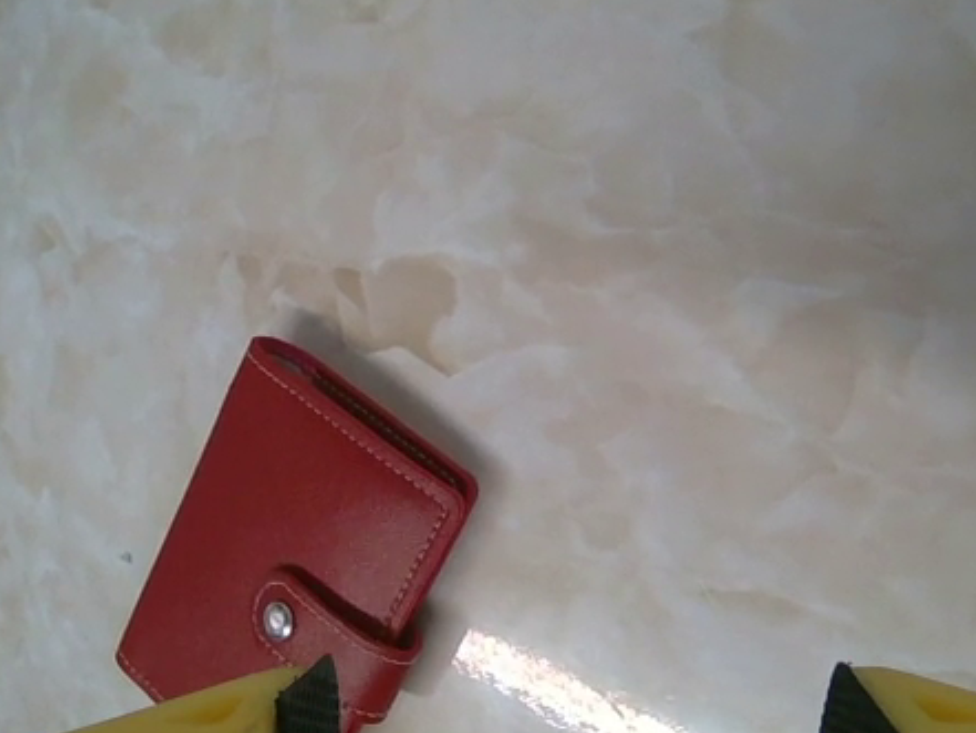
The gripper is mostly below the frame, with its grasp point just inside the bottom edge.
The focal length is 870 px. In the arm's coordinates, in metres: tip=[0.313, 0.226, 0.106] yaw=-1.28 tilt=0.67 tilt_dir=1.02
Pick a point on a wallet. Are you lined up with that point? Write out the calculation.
Wallet: at (319, 517)
Where the gripper would land if lowered straight down: (794, 564)
Error right in the image ~ -0.112 m
Error up in the image ~ 0.006 m
Image right, in the arm's axes = (cos(yaw), sin(yaw)) = (cos(-1.28), sin(-1.28)) = (0.287, -0.958)
Image up, in the arm's axes = (-sin(yaw), cos(yaw)) = (0.958, 0.287)
Move = error right * image right + error up * image up = -0.112 * (0.287, -0.958) + 0.006 * (0.958, 0.287) = (-0.026, 0.109) m
Goal = tip + move = (0.313, 0.226) + (-0.026, 0.109) = (0.287, 0.335) m
Distance to move = sqrt((-0.026)**2 + 0.109**2) = 0.112 m
Lined up (within 0.02 m)? 0.112 >= 0.02, so no
